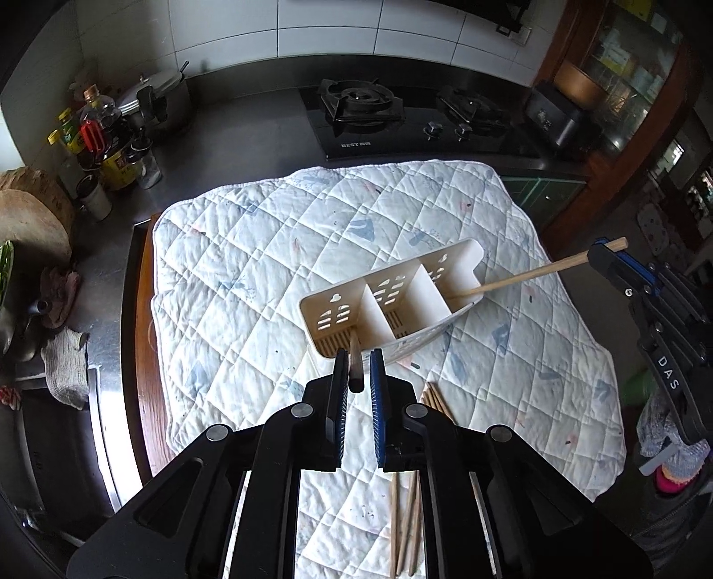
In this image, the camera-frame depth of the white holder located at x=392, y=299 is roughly 31 cm.
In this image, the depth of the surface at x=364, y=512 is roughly 25 cm.
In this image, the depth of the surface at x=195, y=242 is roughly 39 cm.
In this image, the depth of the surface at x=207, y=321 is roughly 34 cm.
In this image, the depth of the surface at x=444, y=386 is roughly 34 cm.
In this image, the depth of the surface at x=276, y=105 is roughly 65 cm.
